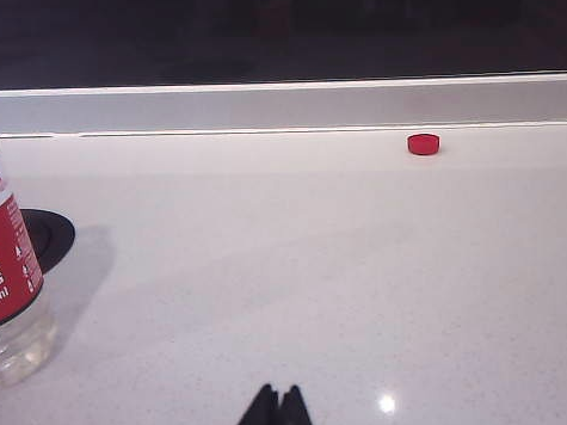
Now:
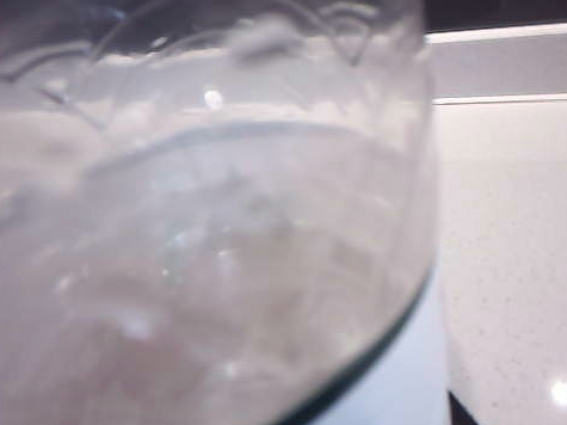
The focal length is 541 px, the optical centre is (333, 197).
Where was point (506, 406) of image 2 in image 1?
[124, 268]
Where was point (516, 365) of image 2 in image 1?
[140, 253]
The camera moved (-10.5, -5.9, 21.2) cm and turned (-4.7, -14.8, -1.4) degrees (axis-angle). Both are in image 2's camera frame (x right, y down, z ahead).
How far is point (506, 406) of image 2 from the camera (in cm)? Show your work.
Match in image 1: (124, 268)
Lens distortion: small
With the camera's turn undone = (124, 268) rotated by (4.7, 14.8, 1.4) degrees = (273, 217)
Disparity in x = 273 - 506 = -233 px
Pixels from centre = 273 - 333 = -60 px
Depth = (focal length · move right - pixels from centre · move ahead) / disparity = (541 · (-10.5) - (-60) · 21.2) / (-233) = (-5680.5 - (-1272)) / (-233) = -4408.5 / (-233) = 18.9 cm
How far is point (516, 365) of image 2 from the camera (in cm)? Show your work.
Match in image 1: (140, 253)
Lens distortion: small
With the camera's turn undone = (140, 253) rotated by (4.7, 14.8, 1.4) degrees = (287, 204)
Disparity in x = 287 - 516 = -229 px
Pixels from centre = 287 - 333 = -46 px
Depth = (focal length · move right - pixels from centre · move ahead) / disparity = (541 · (-10.5) - (-46) · 21.2) / (-229) = (-5680.5 - (-975.2)) / (-229) = -4705.3 / (-229) = 20.5 cm
